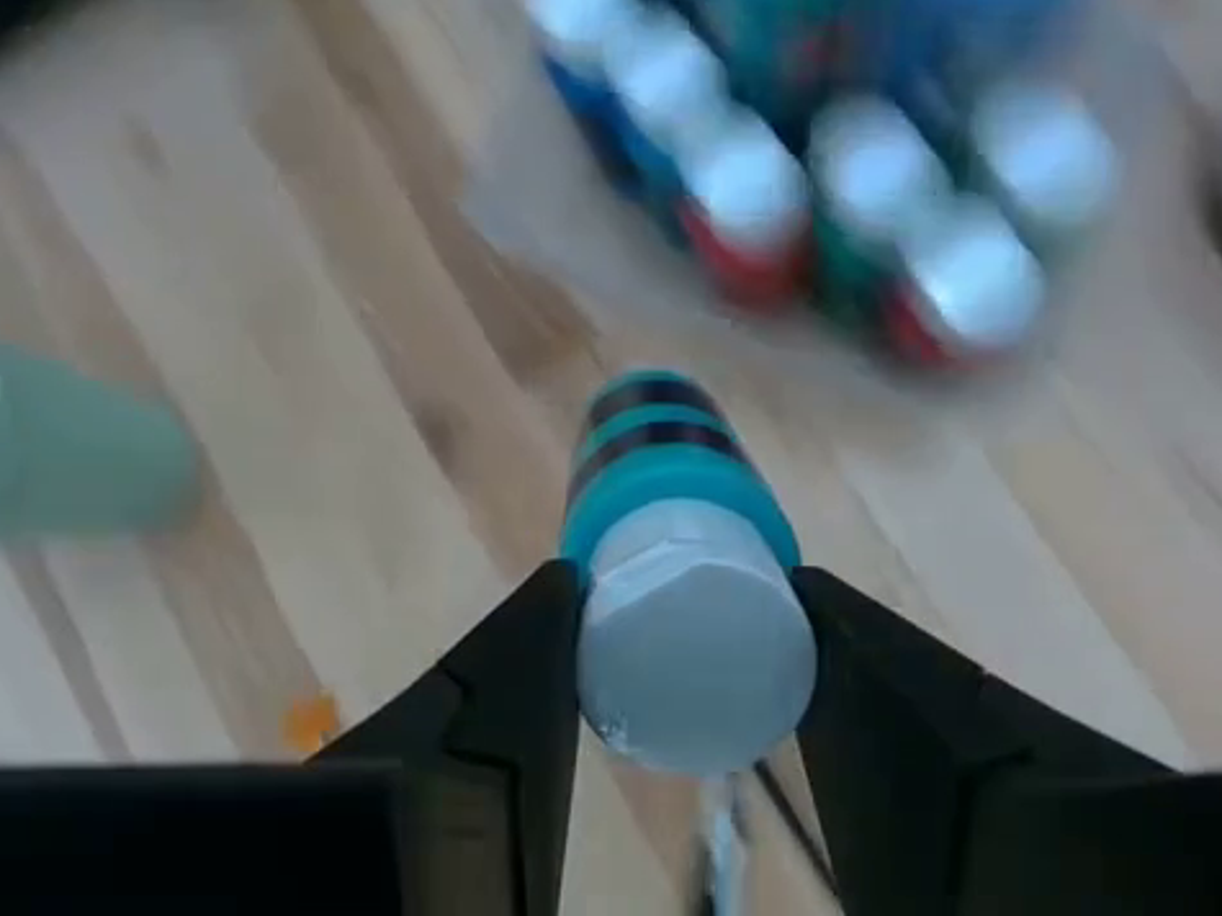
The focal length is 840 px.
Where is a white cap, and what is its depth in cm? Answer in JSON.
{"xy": [695, 636], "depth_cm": 9.1}
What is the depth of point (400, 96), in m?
0.356
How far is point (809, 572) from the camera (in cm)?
10.3
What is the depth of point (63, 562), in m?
0.367
